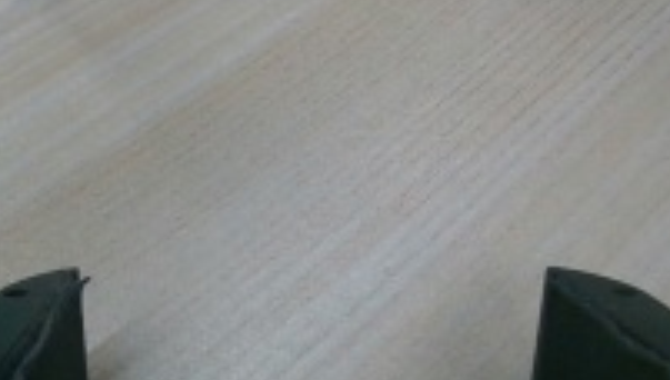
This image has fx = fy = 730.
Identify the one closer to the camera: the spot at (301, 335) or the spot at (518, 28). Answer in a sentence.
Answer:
It's the spot at (301, 335).
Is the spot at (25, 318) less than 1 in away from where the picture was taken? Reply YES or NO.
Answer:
NO
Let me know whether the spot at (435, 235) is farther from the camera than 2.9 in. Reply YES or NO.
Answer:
YES
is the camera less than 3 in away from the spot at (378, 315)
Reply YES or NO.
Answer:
NO
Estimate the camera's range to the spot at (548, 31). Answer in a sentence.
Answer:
The camera is 6.3 in from the spot at (548, 31).
